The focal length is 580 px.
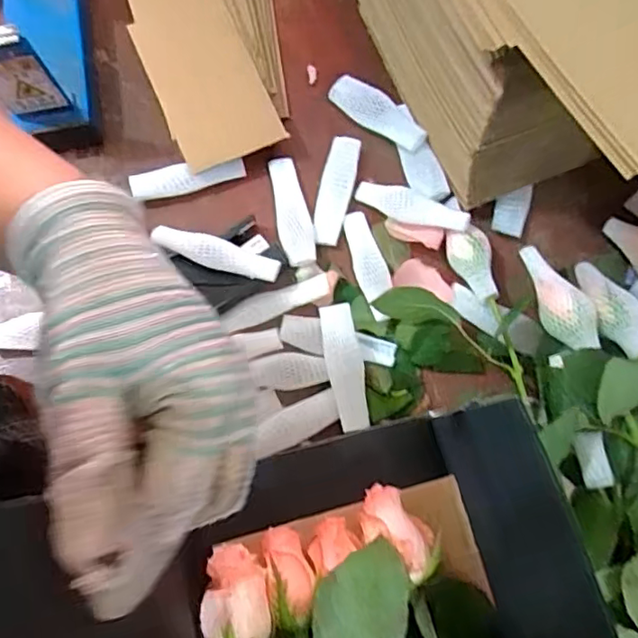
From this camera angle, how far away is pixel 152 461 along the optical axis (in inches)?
7.39

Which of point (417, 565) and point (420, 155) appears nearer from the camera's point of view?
point (417, 565)

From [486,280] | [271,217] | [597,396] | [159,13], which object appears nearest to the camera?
[597,396]

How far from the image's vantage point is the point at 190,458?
0.189m

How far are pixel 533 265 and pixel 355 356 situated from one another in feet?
0.459

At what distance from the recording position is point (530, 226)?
18.13 inches

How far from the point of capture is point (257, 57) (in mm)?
463

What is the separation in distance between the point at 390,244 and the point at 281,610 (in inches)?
10.66

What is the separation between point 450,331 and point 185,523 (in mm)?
274

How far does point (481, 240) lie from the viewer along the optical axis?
17.13 inches

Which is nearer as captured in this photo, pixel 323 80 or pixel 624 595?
pixel 624 595

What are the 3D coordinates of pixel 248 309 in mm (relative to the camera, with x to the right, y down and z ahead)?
(-53, -7, 436)

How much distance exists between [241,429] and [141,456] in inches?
1.42

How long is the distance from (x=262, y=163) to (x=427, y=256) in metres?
0.153

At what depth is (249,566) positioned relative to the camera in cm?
28.9

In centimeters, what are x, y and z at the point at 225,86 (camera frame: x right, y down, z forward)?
(-9.8, -24.5, 61.5)

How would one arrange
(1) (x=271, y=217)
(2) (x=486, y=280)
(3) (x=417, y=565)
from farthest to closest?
(1) (x=271, y=217) → (2) (x=486, y=280) → (3) (x=417, y=565)

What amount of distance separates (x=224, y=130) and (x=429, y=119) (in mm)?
288

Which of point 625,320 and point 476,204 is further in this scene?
point 476,204

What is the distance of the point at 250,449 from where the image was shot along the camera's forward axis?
214 mm

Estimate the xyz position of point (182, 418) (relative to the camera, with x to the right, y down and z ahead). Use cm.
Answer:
(-4.4, 3.2, 18.8)

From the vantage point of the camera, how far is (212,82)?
2.004 feet

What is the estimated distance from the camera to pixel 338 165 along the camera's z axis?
46.4 cm
